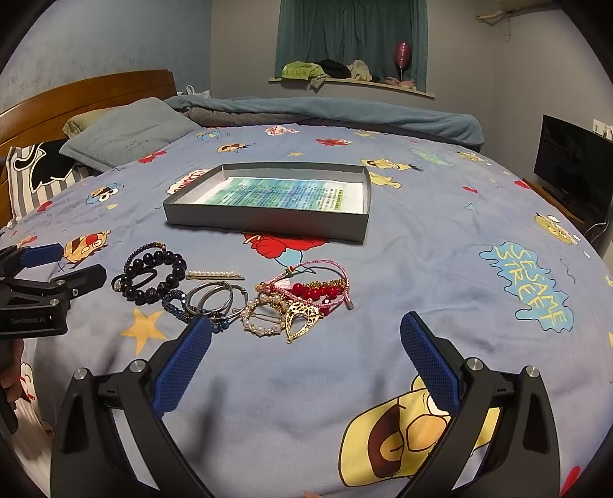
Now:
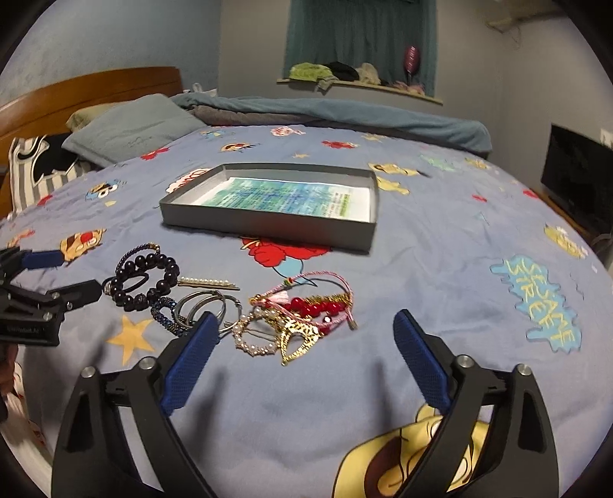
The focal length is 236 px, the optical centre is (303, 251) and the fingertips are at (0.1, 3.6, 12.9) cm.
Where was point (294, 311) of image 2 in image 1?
[297, 295]
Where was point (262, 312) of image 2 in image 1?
[267, 298]
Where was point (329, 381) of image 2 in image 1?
[330, 356]
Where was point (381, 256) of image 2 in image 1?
[374, 246]
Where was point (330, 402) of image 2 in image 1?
[332, 375]
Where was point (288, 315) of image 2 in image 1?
[291, 298]
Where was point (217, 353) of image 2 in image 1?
[227, 336]
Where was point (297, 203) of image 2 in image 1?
[294, 199]
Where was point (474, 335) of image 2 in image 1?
[463, 314]
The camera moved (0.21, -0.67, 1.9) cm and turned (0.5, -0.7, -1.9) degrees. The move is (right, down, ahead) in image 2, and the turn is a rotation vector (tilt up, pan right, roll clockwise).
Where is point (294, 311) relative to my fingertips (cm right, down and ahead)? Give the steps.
Same point in image 1: (297, 295)
Lens distortion: small
Corrected for the turn = (297, 295) rotated by (-0.5, 0.7, 1.9) degrees = (298, 297)
Parallax in y = 297 − 311 = -14 px
Pixels from centre = 297 − 251 = 46 px
Depth = (focal length × move down − pixels from centre × move ahead) / parallax = (236 × (-0.67) − 46 × 1.9) / (-14) = (-158.12 − 87.4) / (-14) = -245.52 / (-14) = 17.5 cm
Right of the camera ≈ -0.7 cm
Down from the camera ≈ 4.6 cm
Offset = (right, down, depth) − fingertips = (-0.7, 4.6, 17.5) − (0.1, 3.6, 12.9) = (-0.8, 1.0, 4.6) cm
Would closing now pinch that exact spot? no
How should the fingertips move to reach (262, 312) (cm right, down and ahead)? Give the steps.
Same point in image 1: (267, 298)
Lens distortion: too large to triangulate
Depth ≈ 17.4 cm
Right of the camera ≈ -3.1 cm
Down from the camera ≈ 4.7 cm
Offset = (right, down, depth) − fingertips = (-3.1, 4.7, 17.4) − (0.1, 3.6, 12.9) = (-3.2, 1.1, 4.5) cm
Would closing now pinch that exact spot? no
